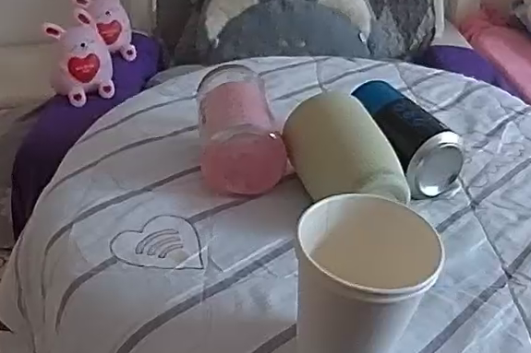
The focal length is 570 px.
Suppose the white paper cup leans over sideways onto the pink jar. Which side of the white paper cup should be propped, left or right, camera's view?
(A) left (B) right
(A) left
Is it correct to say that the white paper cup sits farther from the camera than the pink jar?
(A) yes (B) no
(B) no
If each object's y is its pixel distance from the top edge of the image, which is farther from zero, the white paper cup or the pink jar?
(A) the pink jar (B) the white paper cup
(B) the white paper cup
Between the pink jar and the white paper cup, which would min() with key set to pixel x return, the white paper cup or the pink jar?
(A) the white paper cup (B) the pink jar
(B) the pink jar
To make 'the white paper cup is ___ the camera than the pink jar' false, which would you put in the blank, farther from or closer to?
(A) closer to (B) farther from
(B) farther from
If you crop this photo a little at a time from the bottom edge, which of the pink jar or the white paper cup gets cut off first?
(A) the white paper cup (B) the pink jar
(A) the white paper cup
